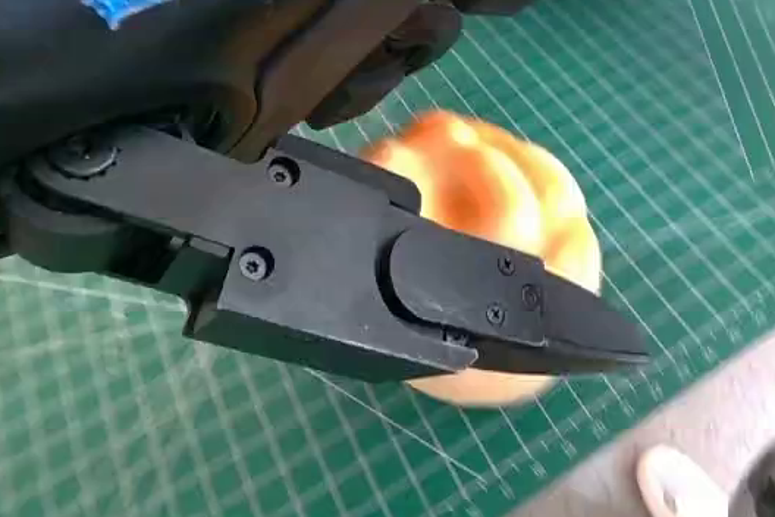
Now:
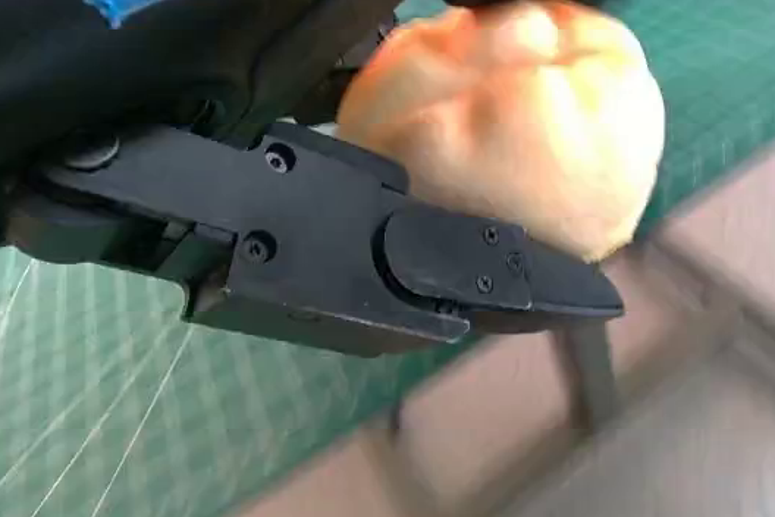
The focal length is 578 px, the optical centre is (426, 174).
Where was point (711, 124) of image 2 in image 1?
[677, 310]
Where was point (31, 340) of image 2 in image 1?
out of view
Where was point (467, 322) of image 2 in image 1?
on the gripper
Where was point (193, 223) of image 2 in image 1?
on the gripper
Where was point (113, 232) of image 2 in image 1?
on the gripper
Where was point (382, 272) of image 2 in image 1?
on the gripper
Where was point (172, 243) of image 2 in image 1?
on the gripper
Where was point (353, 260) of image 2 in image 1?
on the gripper
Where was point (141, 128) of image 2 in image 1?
on the gripper
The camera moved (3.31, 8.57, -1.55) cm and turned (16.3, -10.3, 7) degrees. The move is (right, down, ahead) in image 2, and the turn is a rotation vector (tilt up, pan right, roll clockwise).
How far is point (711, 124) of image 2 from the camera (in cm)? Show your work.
In image 1: (677, 310)
Lens distortion: small
With the camera's turn undone = (677, 310) rotated by (-16.3, 10.3, -7) degrees = (884, 481)
Disparity in y = 481 - 124 = 357 px
Pixels from centre = 481 - 174 = 307 px
Depth = (focal length · move down - pixels from centre · move ahead) / disparity = (578 · 8.57 - 307 · (-1.55)) / 357 = (4953.46 - (-475.85)) / 357 = 5429.31 / 357 = 15.2 cm
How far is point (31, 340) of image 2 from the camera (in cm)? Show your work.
In image 1: out of view, so can't triangulate
Estimated depth ≈ 16.4 cm
